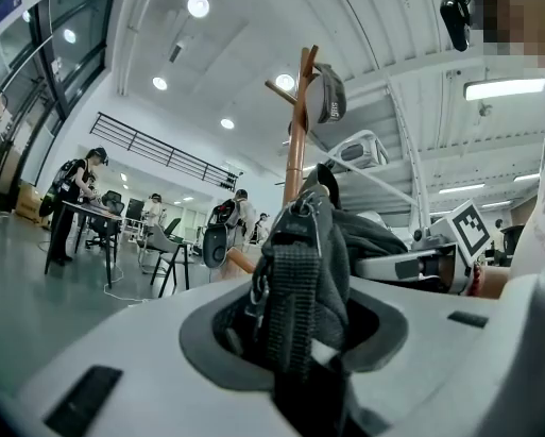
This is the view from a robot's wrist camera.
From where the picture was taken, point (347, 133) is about 0.910 m away.
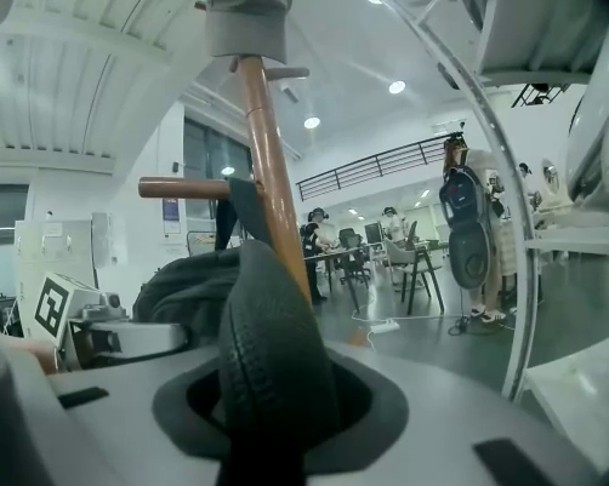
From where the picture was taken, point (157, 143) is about 2.389 m away.
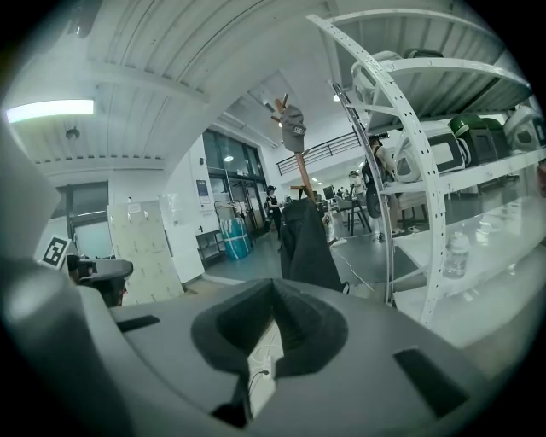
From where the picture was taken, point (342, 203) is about 2.140 m away.
